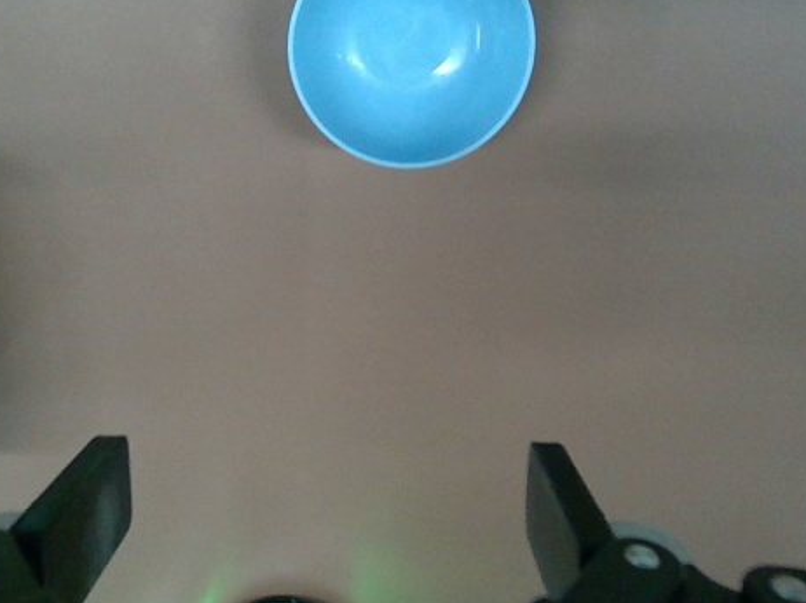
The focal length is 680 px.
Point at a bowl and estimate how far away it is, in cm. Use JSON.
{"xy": [410, 28], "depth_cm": 41.2}
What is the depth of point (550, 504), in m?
0.129
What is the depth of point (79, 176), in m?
0.461
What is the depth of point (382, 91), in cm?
42.3
